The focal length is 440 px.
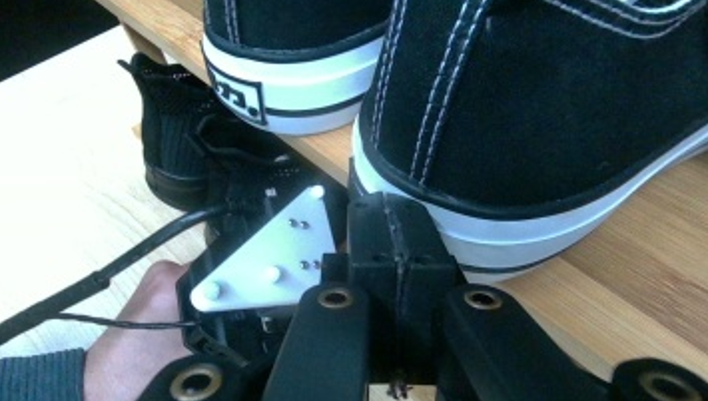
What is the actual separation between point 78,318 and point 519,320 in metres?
0.216

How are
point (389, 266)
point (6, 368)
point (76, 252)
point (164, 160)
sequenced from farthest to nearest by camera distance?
point (76, 252) > point (164, 160) > point (6, 368) > point (389, 266)

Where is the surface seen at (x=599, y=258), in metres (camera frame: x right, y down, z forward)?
(0.076, 0.018, 0.136)

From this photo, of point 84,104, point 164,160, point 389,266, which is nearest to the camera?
point 389,266

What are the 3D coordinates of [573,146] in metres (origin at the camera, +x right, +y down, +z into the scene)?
(0.049, -0.012, 0.099)

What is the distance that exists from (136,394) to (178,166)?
15.8cm

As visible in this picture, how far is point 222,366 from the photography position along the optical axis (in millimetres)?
59

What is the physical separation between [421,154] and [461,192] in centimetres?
1.7

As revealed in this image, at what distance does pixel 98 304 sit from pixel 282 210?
0.204 metres

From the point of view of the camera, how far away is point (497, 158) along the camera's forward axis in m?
0.104

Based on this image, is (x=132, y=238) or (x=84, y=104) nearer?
(x=132, y=238)

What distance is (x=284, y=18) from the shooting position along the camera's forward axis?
0.419 feet

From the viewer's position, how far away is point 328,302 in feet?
0.241

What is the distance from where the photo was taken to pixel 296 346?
0.062 m

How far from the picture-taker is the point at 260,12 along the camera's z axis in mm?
126

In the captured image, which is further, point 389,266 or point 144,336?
point 144,336

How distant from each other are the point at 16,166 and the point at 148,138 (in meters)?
0.187

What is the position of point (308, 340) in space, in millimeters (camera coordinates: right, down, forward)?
(-7, 21, 63)

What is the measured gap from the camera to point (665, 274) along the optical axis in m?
0.133

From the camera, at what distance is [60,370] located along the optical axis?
0.227m

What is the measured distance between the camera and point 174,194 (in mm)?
332

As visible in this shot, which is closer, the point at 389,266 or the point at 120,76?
the point at 389,266

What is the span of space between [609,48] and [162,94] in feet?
0.878
